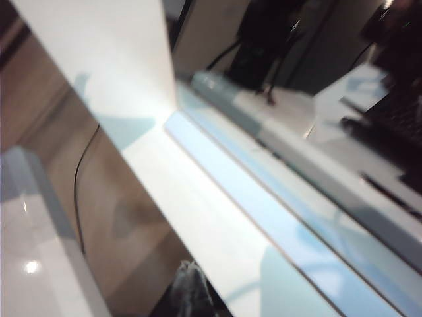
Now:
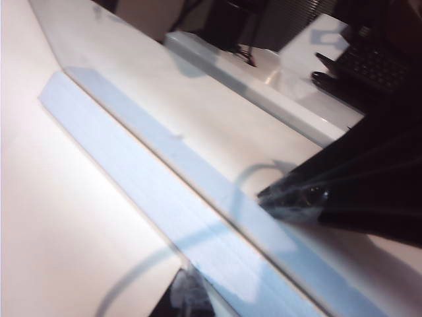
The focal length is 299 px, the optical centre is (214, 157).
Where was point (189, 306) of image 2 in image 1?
on the gripper
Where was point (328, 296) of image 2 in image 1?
out of view
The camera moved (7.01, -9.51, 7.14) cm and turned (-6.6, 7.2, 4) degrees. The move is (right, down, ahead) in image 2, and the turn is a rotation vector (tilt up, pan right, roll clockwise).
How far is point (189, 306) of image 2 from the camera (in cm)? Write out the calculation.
Match in image 1: it moves with the camera, so can't triangulate
Depth by eye ≈ 8.0 cm
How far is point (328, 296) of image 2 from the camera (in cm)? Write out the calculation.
Match in image 1: out of view, so can't triangulate
Depth by eye ≈ 8.8 cm
